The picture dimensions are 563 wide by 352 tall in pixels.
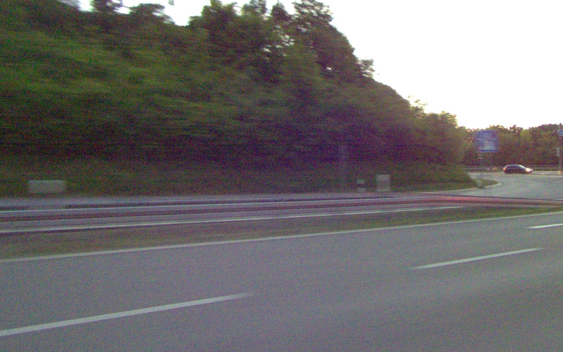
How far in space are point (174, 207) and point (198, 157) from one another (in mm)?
14541

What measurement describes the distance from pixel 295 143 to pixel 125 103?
1084 centimetres

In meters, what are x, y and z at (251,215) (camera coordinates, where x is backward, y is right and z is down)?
(-9.49, -0.72, 0.93)

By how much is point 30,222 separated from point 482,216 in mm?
12941

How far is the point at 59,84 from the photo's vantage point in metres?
21.9

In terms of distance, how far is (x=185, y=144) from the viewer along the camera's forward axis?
22.6 metres

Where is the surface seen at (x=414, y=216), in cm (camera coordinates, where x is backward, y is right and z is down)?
(-1293, 473, 140)

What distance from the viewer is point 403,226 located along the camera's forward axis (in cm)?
1083

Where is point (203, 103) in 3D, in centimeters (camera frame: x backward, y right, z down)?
(-2518, -508, -457)

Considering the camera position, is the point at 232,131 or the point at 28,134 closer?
the point at 28,134

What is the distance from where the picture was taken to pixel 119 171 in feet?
67.3

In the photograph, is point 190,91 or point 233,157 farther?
point 190,91

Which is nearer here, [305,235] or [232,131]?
[305,235]

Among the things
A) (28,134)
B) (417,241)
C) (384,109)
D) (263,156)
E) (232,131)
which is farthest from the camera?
(384,109)

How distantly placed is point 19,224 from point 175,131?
1497cm

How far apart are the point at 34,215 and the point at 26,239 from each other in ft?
4.18

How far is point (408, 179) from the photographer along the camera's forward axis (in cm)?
2825

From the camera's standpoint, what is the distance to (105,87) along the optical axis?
22420 millimetres

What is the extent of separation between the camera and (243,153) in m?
24.0

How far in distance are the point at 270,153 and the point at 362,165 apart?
306 inches

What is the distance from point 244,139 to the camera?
2386 centimetres

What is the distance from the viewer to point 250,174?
2354cm

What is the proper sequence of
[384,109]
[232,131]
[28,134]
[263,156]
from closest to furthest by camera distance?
1. [28,134]
2. [232,131]
3. [263,156]
4. [384,109]
